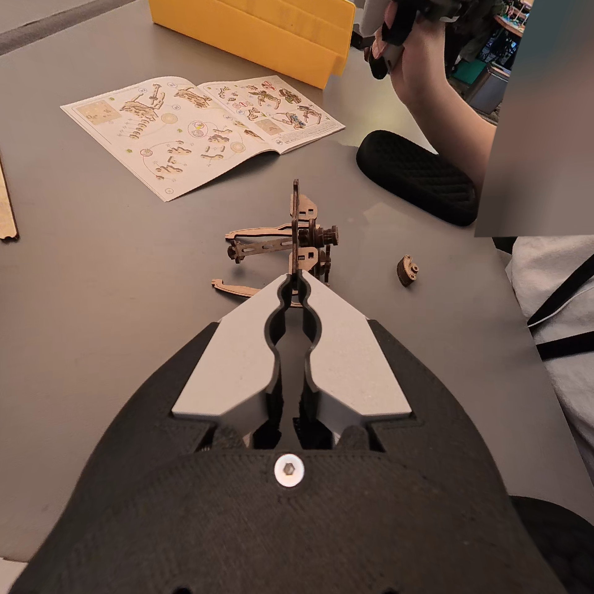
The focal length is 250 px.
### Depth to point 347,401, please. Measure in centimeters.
6.7

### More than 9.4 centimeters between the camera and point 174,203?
yep

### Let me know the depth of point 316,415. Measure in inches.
2.9

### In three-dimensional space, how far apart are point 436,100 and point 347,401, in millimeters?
427

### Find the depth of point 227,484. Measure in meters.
0.048

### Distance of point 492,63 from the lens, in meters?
2.997

